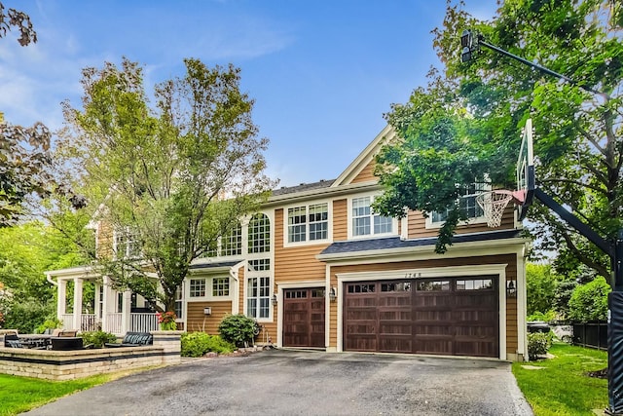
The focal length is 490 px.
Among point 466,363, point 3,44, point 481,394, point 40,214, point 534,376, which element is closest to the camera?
point 3,44

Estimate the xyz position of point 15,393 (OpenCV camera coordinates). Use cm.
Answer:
(-584, 364, 973)

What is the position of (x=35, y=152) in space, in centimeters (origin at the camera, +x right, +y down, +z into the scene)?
(-338, -68, 605)

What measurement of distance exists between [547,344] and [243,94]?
12.4 meters

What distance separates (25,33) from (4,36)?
453 millimetres

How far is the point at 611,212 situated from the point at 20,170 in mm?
10956

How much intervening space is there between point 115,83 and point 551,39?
1194 cm

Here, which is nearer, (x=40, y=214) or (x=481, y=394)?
(x=481, y=394)

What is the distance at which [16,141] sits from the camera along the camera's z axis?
5742 millimetres

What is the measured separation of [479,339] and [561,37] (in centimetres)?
786

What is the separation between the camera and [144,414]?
8242 millimetres

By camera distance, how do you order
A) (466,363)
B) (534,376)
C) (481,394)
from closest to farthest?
(481,394), (534,376), (466,363)

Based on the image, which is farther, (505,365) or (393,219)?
(393,219)

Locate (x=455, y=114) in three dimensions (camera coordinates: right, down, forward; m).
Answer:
(3.48, -2.26, 11.96)

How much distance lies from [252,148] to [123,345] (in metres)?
7.32

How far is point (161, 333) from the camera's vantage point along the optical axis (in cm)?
1348

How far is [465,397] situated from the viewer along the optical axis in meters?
8.66

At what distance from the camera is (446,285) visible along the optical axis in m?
14.4

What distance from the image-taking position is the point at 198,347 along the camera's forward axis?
51.3 feet

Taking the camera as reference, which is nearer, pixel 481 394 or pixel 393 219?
pixel 481 394

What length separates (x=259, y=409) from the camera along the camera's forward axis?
327 inches

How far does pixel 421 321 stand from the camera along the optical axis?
1451cm

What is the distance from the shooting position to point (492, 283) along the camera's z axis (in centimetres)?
1357
